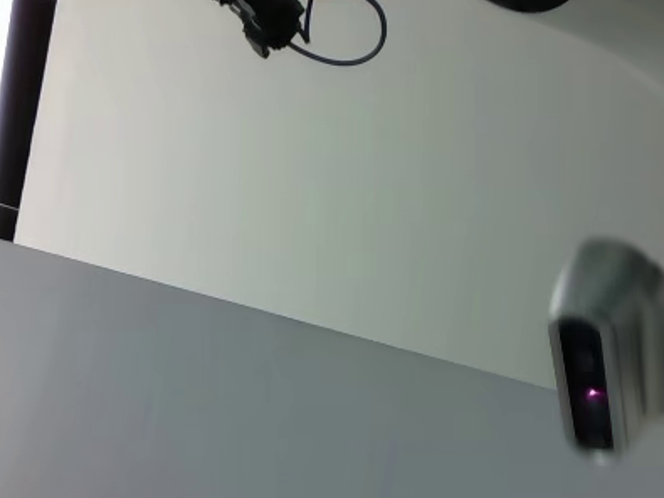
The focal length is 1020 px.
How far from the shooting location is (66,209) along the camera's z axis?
2.970 metres

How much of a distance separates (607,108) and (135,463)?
1.840 m

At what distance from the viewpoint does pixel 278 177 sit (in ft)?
8.879

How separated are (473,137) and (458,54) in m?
0.200

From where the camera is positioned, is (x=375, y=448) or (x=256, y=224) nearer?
(x=375, y=448)

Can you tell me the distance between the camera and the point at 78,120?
9.687 feet

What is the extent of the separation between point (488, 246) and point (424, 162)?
10.26 inches

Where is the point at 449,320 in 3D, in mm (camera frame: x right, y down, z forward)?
(294, 180, 2573)

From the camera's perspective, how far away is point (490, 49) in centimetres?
248.4

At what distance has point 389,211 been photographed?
2.600 meters

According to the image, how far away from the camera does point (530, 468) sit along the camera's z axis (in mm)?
750

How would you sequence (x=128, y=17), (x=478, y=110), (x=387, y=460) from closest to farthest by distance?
(x=387, y=460) < (x=478, y=110) < (x=128, y=17)

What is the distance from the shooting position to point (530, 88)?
245.7 cm

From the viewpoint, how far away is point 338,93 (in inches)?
103.50

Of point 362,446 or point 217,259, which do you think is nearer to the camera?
point 362,446

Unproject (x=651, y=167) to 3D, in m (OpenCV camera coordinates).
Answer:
(0.715, -0.181, 2.371)

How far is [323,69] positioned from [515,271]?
70.4cm

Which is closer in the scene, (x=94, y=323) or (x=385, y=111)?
(x=94, y=323)

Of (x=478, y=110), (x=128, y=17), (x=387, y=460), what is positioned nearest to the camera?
(x=387, y=460)

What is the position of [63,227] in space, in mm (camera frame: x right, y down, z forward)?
(-787, -62, 2976)

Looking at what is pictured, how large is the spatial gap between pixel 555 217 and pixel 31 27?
189.6 cm

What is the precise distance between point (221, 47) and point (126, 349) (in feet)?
6.666

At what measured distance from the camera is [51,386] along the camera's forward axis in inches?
32.46
